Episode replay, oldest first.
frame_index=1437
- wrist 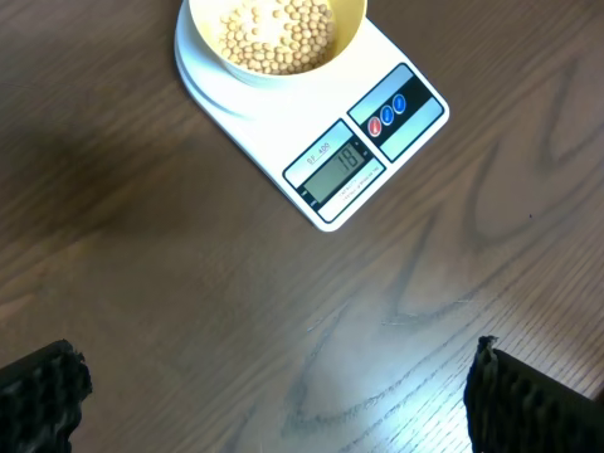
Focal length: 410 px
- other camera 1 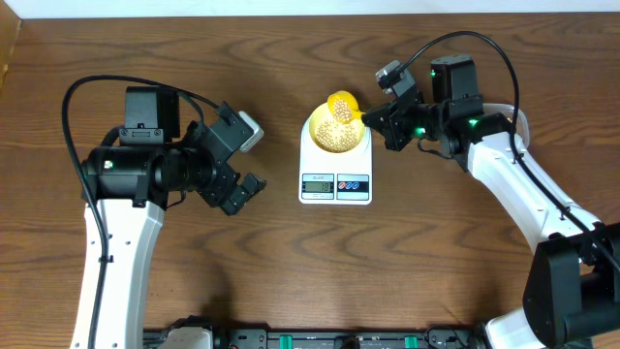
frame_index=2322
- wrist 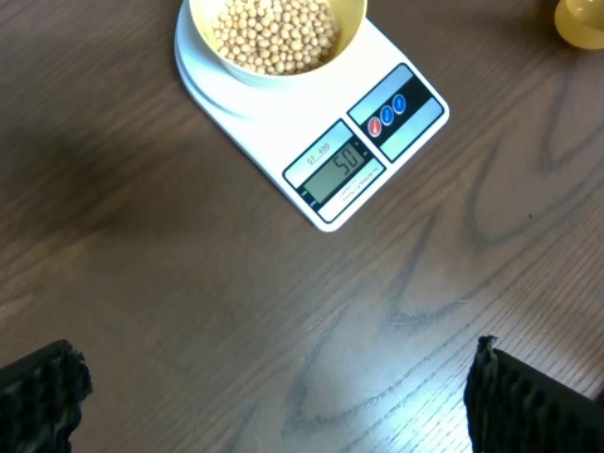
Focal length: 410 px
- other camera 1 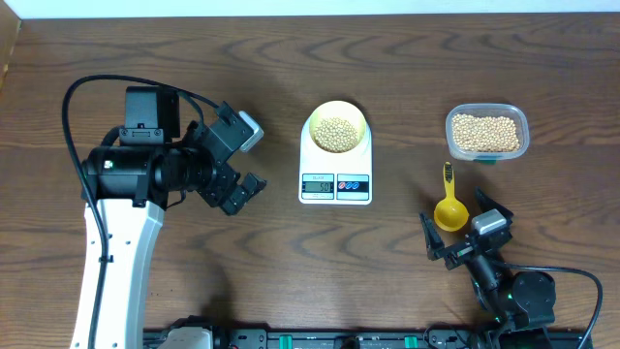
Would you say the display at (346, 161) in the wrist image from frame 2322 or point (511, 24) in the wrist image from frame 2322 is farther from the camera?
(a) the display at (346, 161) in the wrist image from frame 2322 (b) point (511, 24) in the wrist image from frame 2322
(b) point (511, 24) in the wrist image from frame 2322
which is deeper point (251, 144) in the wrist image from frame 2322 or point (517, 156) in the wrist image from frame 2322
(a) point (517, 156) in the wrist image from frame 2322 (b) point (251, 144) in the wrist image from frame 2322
(a) point (517, 156) in the wrist image from frame 2322
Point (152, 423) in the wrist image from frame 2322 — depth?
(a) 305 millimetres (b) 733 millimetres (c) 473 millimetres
(a) 305 millimetres
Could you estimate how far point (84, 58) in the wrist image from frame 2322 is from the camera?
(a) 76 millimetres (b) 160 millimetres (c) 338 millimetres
(c) 338 millimetres
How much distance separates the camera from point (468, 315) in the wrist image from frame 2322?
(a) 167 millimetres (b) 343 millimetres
(b) 343 millimetres
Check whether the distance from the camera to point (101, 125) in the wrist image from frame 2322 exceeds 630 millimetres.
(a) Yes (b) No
(b) No
